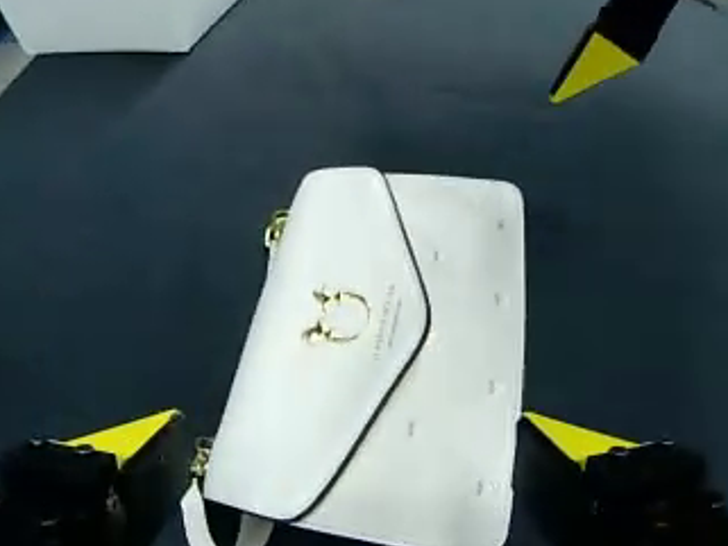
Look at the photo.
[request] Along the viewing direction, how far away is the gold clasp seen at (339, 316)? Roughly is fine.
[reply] roughly 23 cm
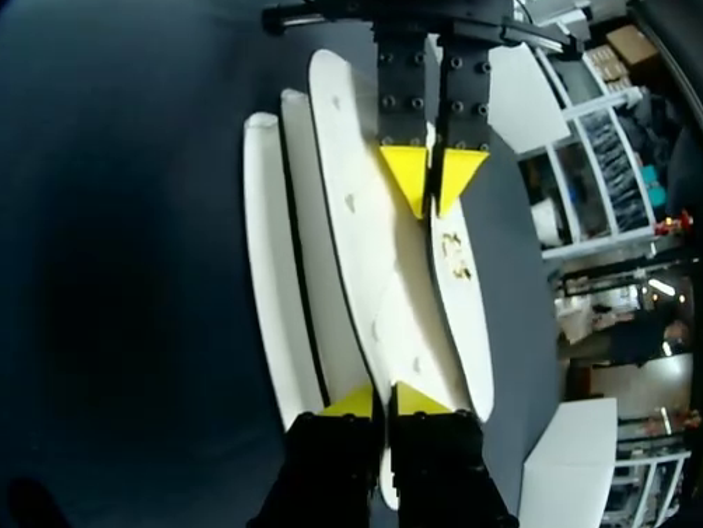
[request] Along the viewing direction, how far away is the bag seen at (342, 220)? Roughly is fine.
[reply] roughly 11 cm
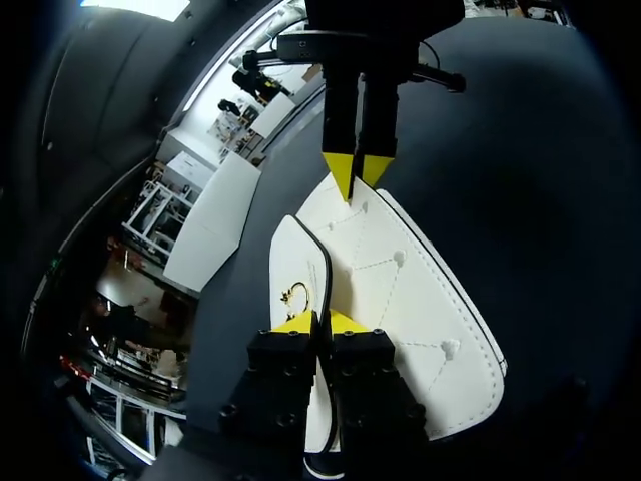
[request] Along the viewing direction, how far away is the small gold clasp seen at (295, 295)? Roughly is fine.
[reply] roughly 15 cm
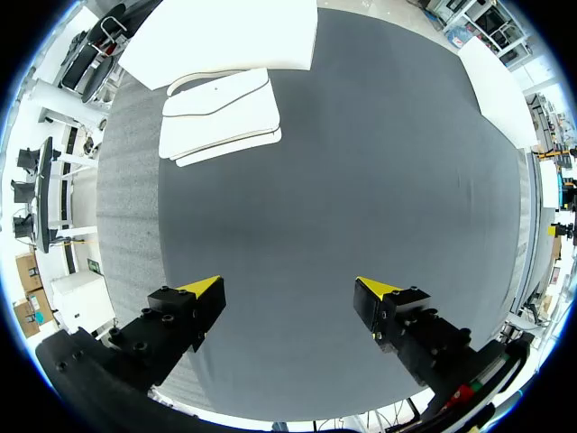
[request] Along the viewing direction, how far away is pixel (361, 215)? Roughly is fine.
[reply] roughly 32 cm
